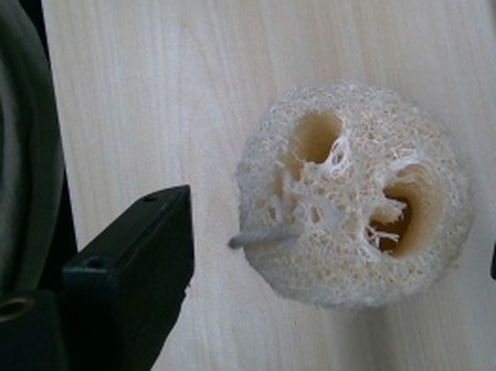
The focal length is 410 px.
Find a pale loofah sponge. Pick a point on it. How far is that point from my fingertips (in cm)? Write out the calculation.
Where the fingertips would meet: pixel (335, 210), depth ≈ 11.2 cm
Pale loofah sponge: pixel (357, 211), depth ≈ 9.9 cm
Forward = object depth − fingertip depth = 9.9 − 11.2 = -1.3 cm
Right of the fingertips ≈ 0.4 cm
Down from the fingertips ≈ -0.1 cm
Straight-line distance = √(forward² + right² + down²) = √((-1.3)² + 0.4² + (-0.1)²) = 1.4 cm
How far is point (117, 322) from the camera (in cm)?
6.5
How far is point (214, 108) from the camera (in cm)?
19.0
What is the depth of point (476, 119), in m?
0.178
